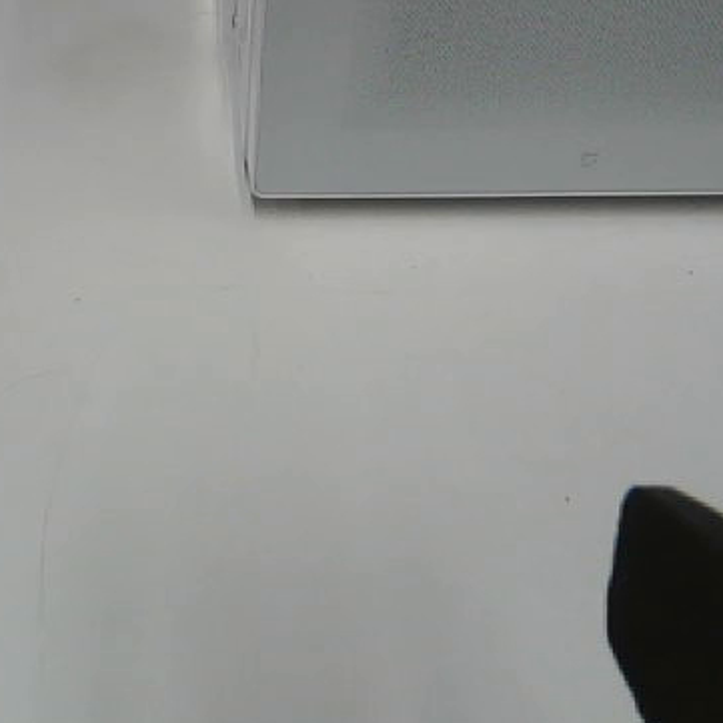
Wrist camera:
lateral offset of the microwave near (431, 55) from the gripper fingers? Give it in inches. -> 4 inches to the right
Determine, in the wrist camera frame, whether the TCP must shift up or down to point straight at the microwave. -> up
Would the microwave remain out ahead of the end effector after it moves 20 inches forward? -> no
